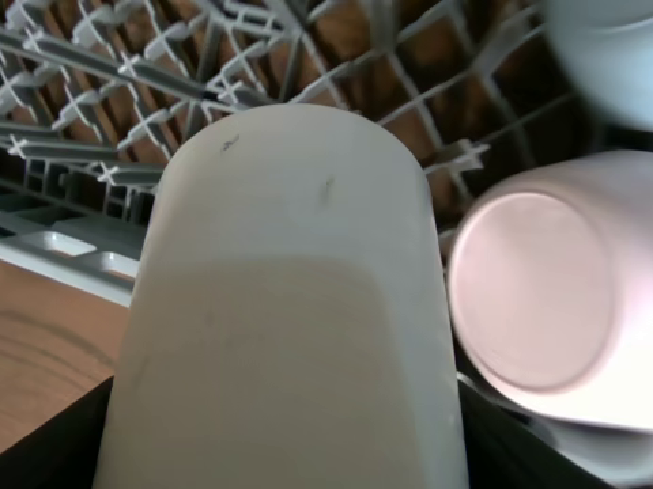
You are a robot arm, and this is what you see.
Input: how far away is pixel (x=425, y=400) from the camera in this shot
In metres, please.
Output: 0.072m
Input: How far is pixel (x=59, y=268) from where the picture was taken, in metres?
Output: 0.209m
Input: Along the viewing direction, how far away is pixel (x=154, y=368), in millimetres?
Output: 69mm
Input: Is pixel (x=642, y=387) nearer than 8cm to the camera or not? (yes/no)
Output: No
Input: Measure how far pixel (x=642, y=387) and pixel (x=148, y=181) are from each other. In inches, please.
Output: 9.1in
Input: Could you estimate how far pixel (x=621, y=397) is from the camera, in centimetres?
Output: 16.3cm
